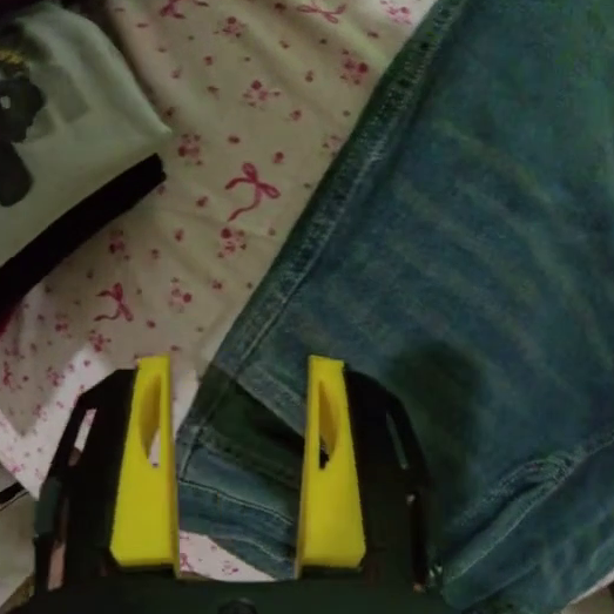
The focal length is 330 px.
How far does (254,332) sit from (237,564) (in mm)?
232

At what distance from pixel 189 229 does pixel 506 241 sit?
210 millimetres

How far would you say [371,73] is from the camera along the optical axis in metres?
0.195

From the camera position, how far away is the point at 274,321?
21.5cm

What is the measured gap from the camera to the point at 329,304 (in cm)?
20.9

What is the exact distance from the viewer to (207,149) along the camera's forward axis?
0.206 meters

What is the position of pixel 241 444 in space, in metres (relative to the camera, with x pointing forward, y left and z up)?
(0.219, 0.045, -0.098)

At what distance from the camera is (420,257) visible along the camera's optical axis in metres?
0.204

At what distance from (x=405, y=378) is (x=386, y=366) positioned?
16 millimetres

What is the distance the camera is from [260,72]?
197 mm

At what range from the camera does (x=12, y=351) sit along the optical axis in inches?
9.17

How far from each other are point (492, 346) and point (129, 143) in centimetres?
24.6

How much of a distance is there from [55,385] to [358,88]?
1.117ft

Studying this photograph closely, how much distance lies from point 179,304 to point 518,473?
11.31 inches

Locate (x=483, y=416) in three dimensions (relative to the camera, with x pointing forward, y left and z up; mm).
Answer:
(211, -127, -71)

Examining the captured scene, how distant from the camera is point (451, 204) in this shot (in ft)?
0.660

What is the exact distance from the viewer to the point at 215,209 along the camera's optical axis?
0.692ft

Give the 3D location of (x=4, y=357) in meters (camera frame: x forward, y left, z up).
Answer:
(0.234, 0.297, -0.039)
